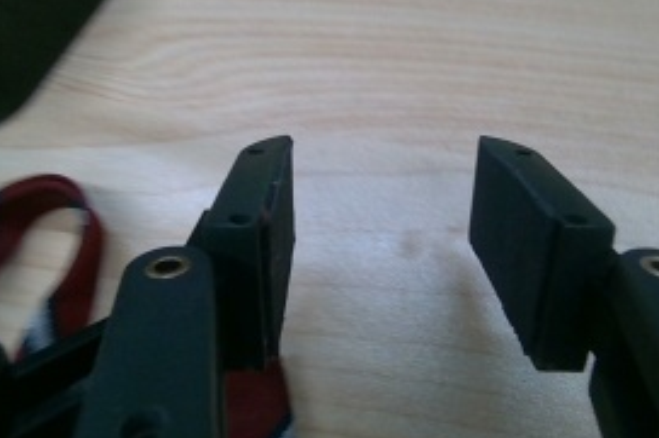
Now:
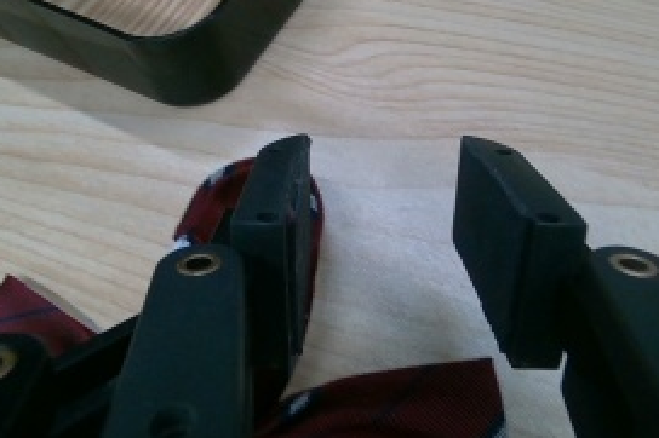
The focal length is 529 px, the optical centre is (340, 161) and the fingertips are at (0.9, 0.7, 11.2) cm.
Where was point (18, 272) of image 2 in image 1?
out of view
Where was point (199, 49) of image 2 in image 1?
out of view
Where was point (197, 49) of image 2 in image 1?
out of view
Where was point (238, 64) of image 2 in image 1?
[24, 81]
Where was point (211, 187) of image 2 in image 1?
out of view
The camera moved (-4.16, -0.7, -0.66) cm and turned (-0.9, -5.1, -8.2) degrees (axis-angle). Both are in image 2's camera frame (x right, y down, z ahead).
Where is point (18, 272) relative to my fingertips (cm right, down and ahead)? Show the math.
In image 1: out of view, so can't triangulate
Depth ≈ 14.0 cm
Right of the camera = (x - centre x) · depth / focal length = (18 - 340) · 14.0 / 529 = -8.5 cm
Down from the camera = (y - centre y) · depth / focal length = (272 - 161) · 14.0 / 529 = 2.9 cm
From the fingertips = (right, down, depth) - fingertips = (-8.5, 2.9, 14.0) - (0.9, 0.7, 11.2) = (-9.4, 2.2, 2.8) cm
Between the fingers? no
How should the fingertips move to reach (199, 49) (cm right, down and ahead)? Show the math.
In image 1: out of view, so can't triangulate
Depth ≈ 14.4 cm
Right of the camera = (x - centre x) · depth / focal length = (199 - 340) · 14.4 / 529 = -3.8 cm
Down from the camera = (y - centre y) · depth / focal length = (49 - 161) · 14.4 / 529 = -3.0 cm
From the fingertips = (right, down, depth) - fingertips = (-3.8, -3.0, 14.4) - (0.9, 0.7, 11.2) = (-4.7, -3.7, 3.2) cm
Between the fingers? no
